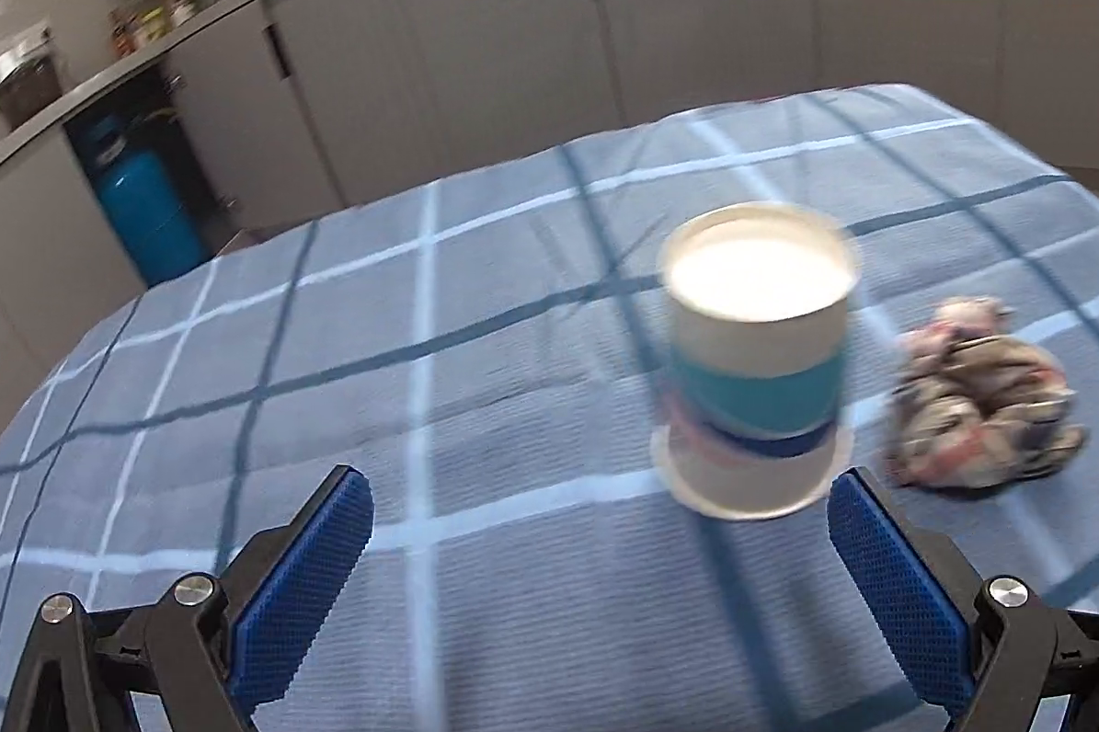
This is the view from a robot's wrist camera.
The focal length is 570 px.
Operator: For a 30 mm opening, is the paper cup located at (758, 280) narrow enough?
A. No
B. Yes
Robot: A. No
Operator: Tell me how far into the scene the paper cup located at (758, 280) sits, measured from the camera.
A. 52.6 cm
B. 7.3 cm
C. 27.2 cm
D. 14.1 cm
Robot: D. 14.1 cm
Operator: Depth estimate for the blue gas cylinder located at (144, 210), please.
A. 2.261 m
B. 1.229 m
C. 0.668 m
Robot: B. 1.229 m
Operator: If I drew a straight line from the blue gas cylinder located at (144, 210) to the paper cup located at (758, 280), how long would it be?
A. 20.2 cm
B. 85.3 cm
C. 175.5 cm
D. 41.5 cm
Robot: C. 175.5 cm
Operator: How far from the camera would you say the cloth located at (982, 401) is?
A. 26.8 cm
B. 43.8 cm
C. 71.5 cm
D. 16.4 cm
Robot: D. 16.4 cm
